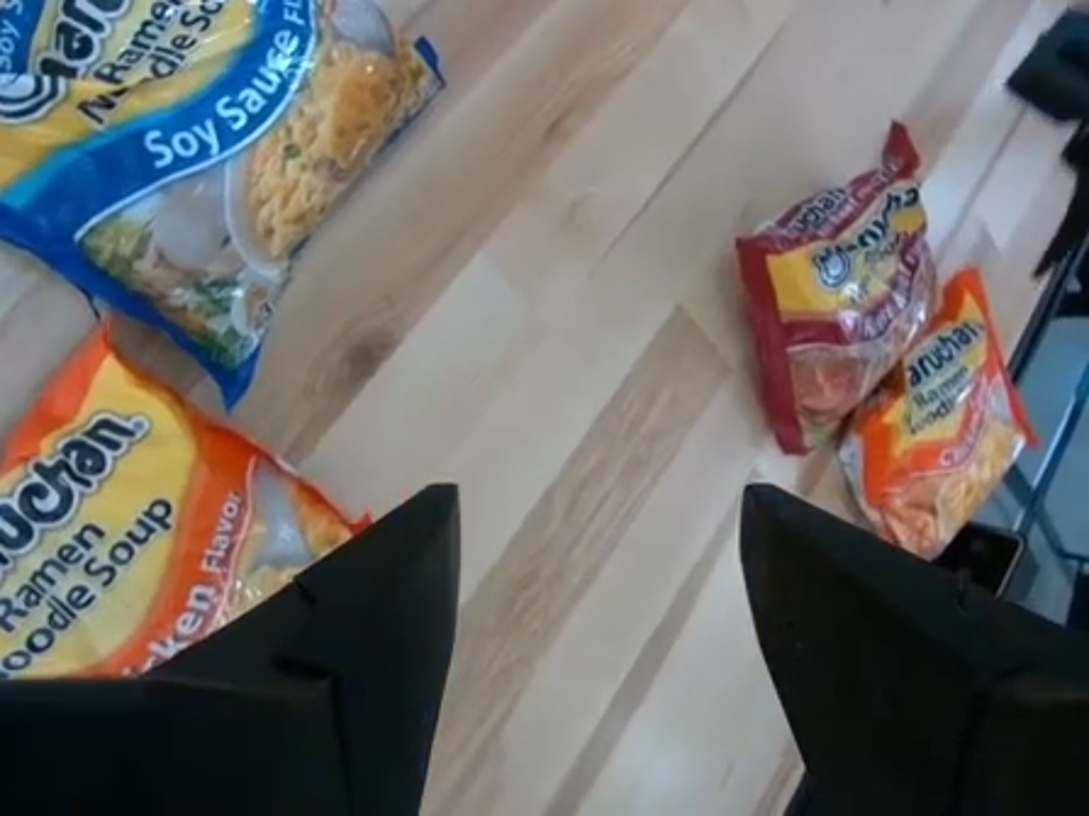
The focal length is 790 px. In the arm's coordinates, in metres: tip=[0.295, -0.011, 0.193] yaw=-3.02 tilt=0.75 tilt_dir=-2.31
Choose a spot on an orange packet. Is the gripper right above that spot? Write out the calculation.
Orange packet: pixel (20, 559)
Where the gripper would land: (268, 499)
Gap right in the picture ≈ -0.063 m
Gap up in the picture ≈ -0.014 m
Picture right, in the arm's axes = (cos(yaw), sin(yaw)) = (cos(-3.02), sin(-3.02)) = (-0.993, -0.121)
Picture up, in the arm's axes = (-sin(yaw), cos(yaw)) = (0.121, -0.993)
Move = gap right × picture right + gap up × picture up = -0.063 × (-0.993, -0.121) + (-0.014) × (0.121, -0.993) = (0.061, 0.022) m
Target = tip + move = (0.295, -0.011) + (0.061, 0.022) = (0.356, 0.011) m
Length of the move = √(0.061² + 0.022²) = 0.065 m
Lined up (within 0.02 m)? 0.065 ≥ 0.02, so no
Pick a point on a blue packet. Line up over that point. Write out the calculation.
Blue packet: pixel (159, 108)
Where the gripper would land: (268, 499)
Gap right in the picture ≈ -0.040 m
Gap up in the picture ≈ 0.105 m
Picture right, in the arm's axes = (cos(yaw), sin(yaw)) = (cos(-3.02), sin(-3.02)) = (-0.993, -0.121)
Picture up, in the arm's axes = (-sin(yaw), cos(yaw)) = (0.121, -0.993)
Move = gap right × picture right + gap up × picture up = -0.040 × (-0.993, -0.121) + 0.105 × (0.121, -0.993) = (0.052, -0.099) m
Target = tip + move = (0.295, -0.011) + (0.052, -0.099) = (0.347, -0.110) m
Length of the move = √(0.052² + (-0.099)²) = 0.112 m
Already lined up (within 0.02 m)? 0.112 ≥ 0.02, so no
